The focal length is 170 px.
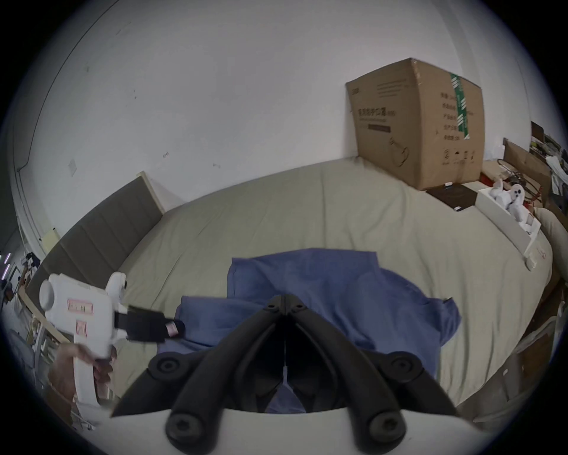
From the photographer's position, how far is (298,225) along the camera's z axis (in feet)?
1.637

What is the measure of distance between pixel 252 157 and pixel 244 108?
0.317 metres

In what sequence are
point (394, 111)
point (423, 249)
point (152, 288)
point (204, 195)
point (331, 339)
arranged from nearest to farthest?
point (331, 339) < point (423, 249) < point (152, 288) < point (394, 111) < point (204, 195)

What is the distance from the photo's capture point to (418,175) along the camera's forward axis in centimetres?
47.7

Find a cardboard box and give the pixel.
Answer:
[421, 123]

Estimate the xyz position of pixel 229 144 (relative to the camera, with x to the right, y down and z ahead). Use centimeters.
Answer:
(-33.4, -51.7, 92.7)

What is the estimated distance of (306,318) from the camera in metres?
0.078

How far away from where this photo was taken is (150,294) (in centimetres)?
39.8

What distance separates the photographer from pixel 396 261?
30.0cm

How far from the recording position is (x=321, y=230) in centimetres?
45.0

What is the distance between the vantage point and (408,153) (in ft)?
1.630

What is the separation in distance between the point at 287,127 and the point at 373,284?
3.122 ft

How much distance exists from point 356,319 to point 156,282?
0.583 meters

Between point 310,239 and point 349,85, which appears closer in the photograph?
point 310,239

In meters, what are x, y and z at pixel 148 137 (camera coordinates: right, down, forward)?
(-0.953, -0.630, 0.814)

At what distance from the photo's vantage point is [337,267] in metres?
0.329

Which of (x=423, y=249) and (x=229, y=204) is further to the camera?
(x=229, y=204)

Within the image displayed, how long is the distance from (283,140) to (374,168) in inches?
21.72
